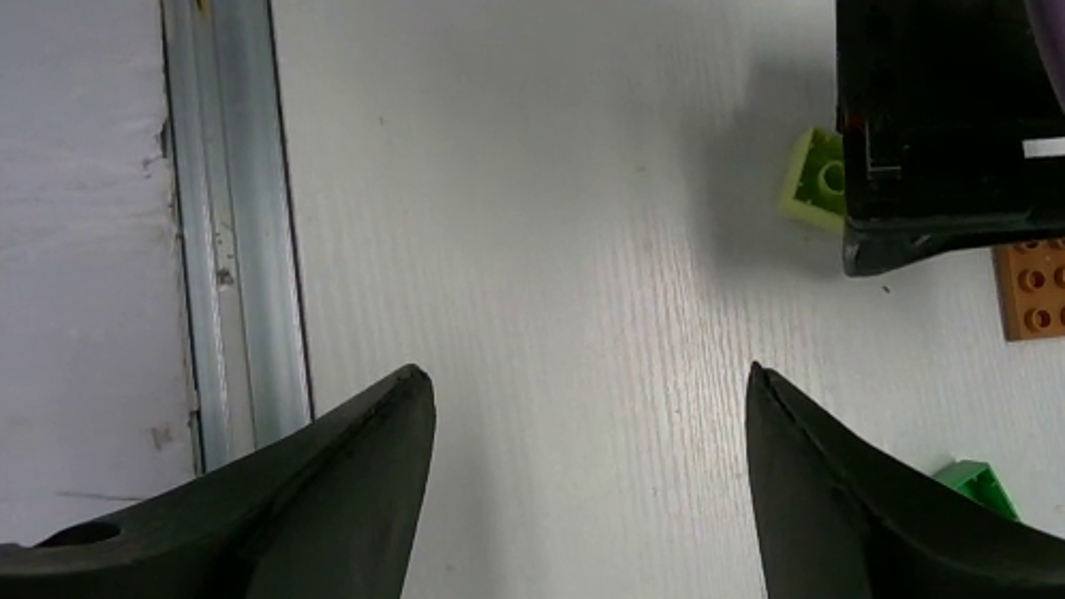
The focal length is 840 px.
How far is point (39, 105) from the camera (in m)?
0.304
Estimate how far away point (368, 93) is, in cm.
32.4
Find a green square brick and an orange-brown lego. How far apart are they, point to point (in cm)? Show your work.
Green square brick: pixel (815, 185), depth: about 32.3 cm
Orange-brown lego: pixel (1042, 294), depth: about 33.9 cm
Offset across the image: about 10.5 cm
Depth offset = 33.9 - 32.3 = 1.6 cm
Straight-line distance = sqrt(offset across the image^2 + depth offset^2) = sqrt(10.5^2 + 1.6^2) = 10.6 cm
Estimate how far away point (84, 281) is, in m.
0.298
